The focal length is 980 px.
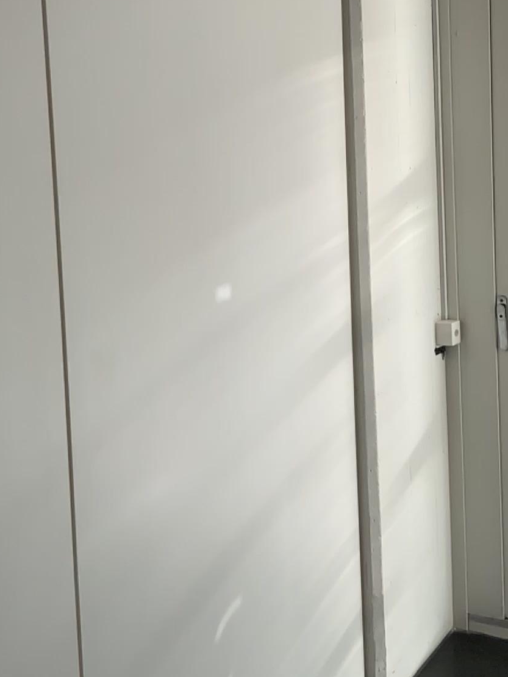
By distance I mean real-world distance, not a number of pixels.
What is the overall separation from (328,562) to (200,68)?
1321 mm

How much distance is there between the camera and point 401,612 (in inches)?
113

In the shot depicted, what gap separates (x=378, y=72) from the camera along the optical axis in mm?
2634

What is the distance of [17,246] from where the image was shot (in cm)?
155

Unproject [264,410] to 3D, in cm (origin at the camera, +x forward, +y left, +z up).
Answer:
(226, -2, -16)

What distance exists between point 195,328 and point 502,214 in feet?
4.29

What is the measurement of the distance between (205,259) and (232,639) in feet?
2.73

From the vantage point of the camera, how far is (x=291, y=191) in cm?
232

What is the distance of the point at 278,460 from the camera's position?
7.63 feet

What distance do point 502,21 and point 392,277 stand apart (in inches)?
33.2

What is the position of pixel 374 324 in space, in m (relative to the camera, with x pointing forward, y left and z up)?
(2.67, -0.33, 0.04)

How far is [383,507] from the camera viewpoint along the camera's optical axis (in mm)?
2744

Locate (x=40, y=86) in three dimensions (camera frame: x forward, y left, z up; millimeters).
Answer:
(1565, 350, 413)

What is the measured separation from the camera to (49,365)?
1629 mm

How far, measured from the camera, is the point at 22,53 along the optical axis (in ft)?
5.00

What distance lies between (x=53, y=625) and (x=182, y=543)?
381 millimetres

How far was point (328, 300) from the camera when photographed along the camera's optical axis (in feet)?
8.28
